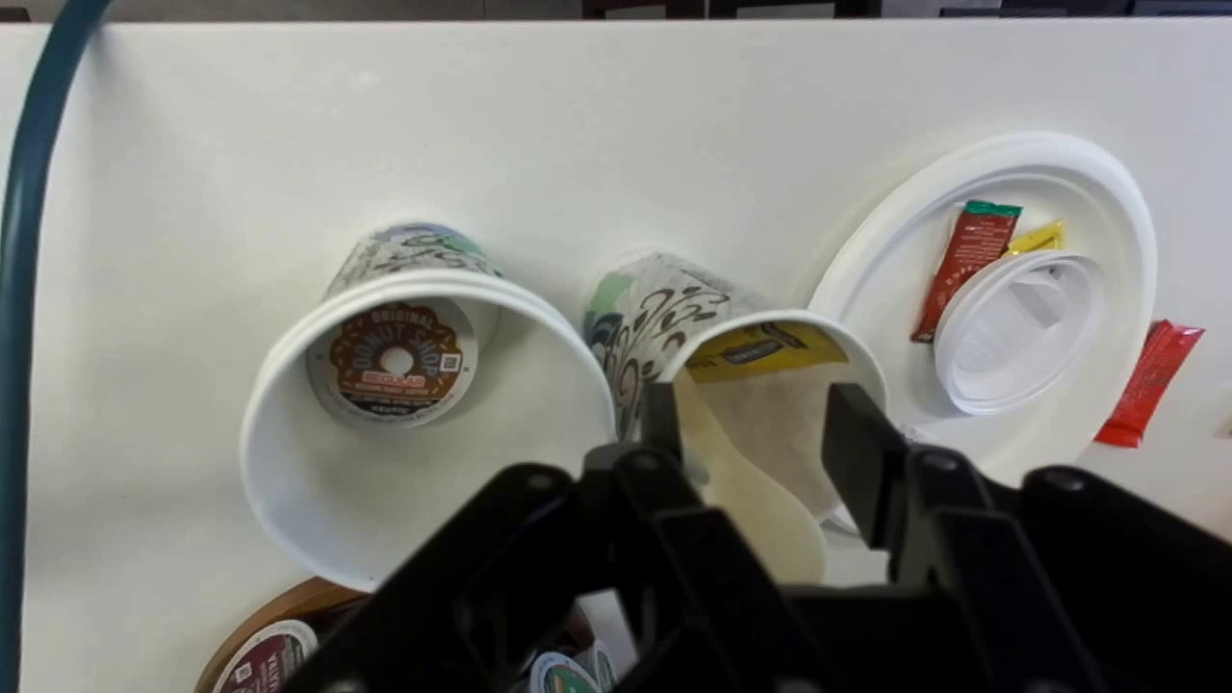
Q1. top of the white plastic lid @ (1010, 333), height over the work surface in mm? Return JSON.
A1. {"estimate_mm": 27}

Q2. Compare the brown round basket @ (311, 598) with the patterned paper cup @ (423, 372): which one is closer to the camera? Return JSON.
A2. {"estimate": "patterned paper cup"}

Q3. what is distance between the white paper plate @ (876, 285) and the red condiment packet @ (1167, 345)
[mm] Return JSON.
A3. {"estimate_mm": 223}

